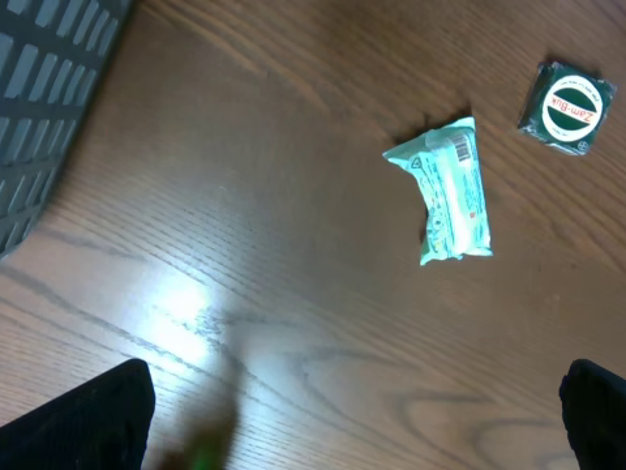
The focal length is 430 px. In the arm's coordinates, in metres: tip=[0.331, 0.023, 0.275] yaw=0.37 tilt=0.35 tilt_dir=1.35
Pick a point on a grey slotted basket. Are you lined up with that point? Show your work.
Grey slotted basket: at (21, 50)
Going straight down, the gripper lands at: (288, 220)
Error right in the image ~ -0.131 m
Error up in the image ~ 0.101 m
Image right, in the arm's axes = (cos(yaw), sin(yaw)) = (cos(0.37), sin(0.37)) = (0.932, 0.362)
Image up, in the arm's axes = (-sin(yaw), cos(yaw)) = (-0.362, 0.932)
Move = error right * image right + error up * image up = -0.131 * (0.932, 0.362) + 0.101 * (-0.362, 0.932) = (-0.159, 0.047) m
Goal = tip + move = (0.331, 0.023) + (-0.159, 0.047) = (0.172, 0.070) m
Distance to move = sqrt((-0.159)**2 + 0.047**2) = 0.166 m
Lined up (within 0.02 m)? 0.166 >= 0.02, so no
